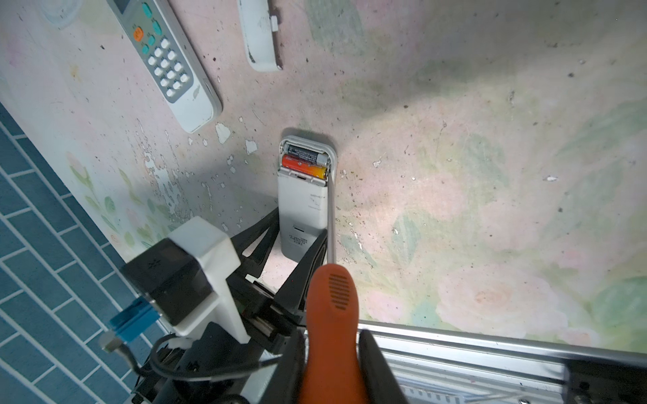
Input: What distance separates the spot at pixel (246, 322) from the camera? Roughly is fine. Spell it out.
Output: One hundred seventy-seven millimetres
Input: quick q: the spot at pixel (343, 143) farther from cam than the long flat-bladed screwdriver at pixel (330, 307)? Write 1 for yes and 0 for no.
Output: 1
Input: How far is the keypad at pixel (167, 67) from me, looking through this camera? Roughly is fine. Spell it out.
Output: Two hundred nine millimetres
Input: Can you tell how far the spot at pixel (305, 103) is from the camera? Roughly is fine. Spell it out.
Output: One hundred ninety millimetres
Input: So is the spot at pixel (467, 228) further from the camera than 100 millimetres, would you say? Write 1 for yes and 0 for no.
Output: 1
